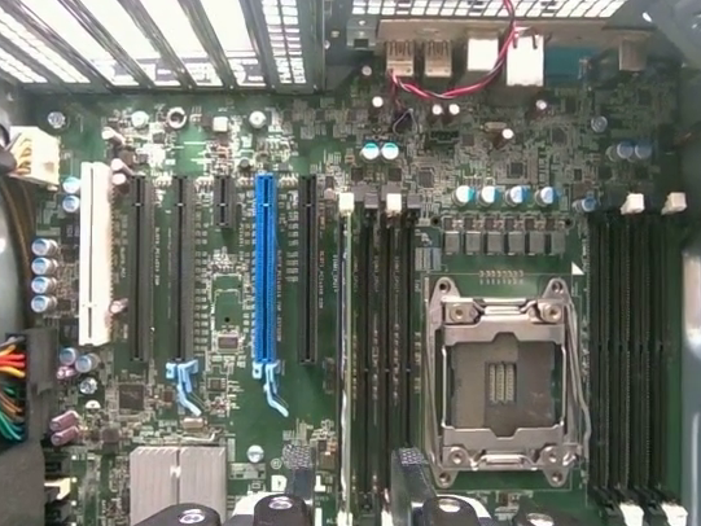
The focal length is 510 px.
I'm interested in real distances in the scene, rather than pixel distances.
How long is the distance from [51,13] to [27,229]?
0.367 feet

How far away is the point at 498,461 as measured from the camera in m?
0.251

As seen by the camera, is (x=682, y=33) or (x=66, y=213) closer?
(x=682, y=33)

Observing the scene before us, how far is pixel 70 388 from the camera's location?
0.247 meters

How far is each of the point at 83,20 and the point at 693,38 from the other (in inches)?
9.22

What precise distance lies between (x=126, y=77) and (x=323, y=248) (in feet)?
0.406

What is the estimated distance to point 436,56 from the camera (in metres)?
0.246

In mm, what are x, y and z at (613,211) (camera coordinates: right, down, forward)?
(126, -25, 249)

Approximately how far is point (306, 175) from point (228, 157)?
42mm

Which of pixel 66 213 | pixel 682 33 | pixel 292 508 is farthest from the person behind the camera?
pixel 66 213

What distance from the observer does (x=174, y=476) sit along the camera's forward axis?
0.786 feet

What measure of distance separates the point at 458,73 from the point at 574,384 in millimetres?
163

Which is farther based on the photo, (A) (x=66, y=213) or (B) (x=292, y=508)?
(A) (x=66, y=213)

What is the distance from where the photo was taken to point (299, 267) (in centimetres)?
25.1

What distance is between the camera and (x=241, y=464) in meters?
0.250

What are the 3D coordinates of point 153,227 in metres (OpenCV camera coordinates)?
(-0.098, -0.018, 0.251)

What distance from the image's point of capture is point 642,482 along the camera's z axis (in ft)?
0.837

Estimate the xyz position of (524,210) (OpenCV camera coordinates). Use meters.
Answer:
(0.087, -0.026, 0.261)

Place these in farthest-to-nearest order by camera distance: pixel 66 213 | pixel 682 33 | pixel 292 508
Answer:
1. pixel 66 213
2. pixel 682 33
3. pixel 292 508

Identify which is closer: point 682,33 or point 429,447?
point 682,33

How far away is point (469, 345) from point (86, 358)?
0.188m

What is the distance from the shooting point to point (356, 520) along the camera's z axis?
0.244 meters

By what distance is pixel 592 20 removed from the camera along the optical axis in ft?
0.750
